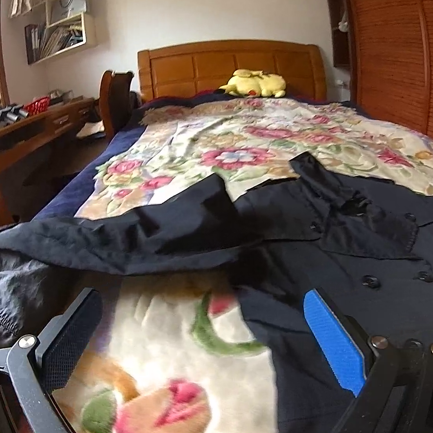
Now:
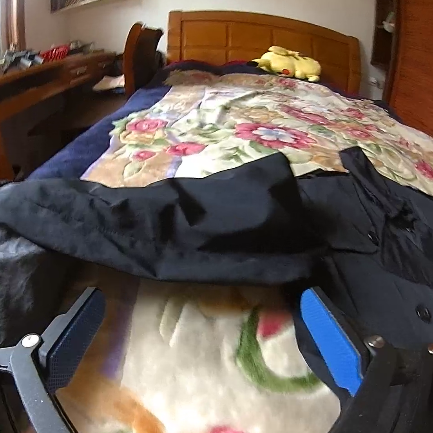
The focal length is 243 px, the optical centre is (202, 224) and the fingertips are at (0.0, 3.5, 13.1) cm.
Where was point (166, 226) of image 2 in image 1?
[132, 240]
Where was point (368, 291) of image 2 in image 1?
[306, 270]
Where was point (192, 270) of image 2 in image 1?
[149, 267]
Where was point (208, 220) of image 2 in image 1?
[160, 232]
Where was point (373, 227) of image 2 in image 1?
[318, 218]
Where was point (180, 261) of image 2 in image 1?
[142, 262]
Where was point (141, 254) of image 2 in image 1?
[115, 260]
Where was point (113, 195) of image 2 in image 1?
[95, 224]
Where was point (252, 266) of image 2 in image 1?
[192, 259]
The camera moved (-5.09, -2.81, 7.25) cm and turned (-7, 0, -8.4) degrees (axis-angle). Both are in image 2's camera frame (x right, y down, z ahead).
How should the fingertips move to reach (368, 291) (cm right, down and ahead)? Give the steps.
Match in image 1: (306, 270)
Lens distortion: too large to triangulate
Estimated depth ~ 19.1 cm
Right of the camera ~ 16.2 cm
Down from the camera ~ 6.6 cm
Offset = (right, down, depth) - fingertips = (16.2, 6.6, 19.1) - (0.0, 3.5, 13.1) = (16.2, 3.1, 6.0) cm
Between the fingers? no
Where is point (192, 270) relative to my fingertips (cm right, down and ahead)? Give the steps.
Match in image 1: (149, 267)
Lens distortion: small
With the camera's turn undone = (149, 267) rotated by (7, 0, 8.4) degrees = (146, 229)
Disparity in x = 146 - 192 = -46 px
Pixels from centre = 146 - 202 = -56 px
Depth = (focal length * move right - pixels from centre * move ahead) / disparity = (243 * (-5.09) - (-56) * 7.25) / (-46) = (-1236.87 - (-406)) / (-46) = -830.87 / (-46) = 18.1 cm
Right of the camera = (x - centre x) * depth / focal length = (192 - 202) * 18.1 / 243 = -0.7 cm
Down from the camera = (y - centre y) * depth / focal length = (270 - 224) * 18.1 / 243 = 3.4 cm
Offset = (right, down, depth) - fingertips = (-0.7, 3.4, 18.1) - (0.0, 3.5, 13.1) = (-0.7, -0.1, 5.0) cm
Between the fingers? no
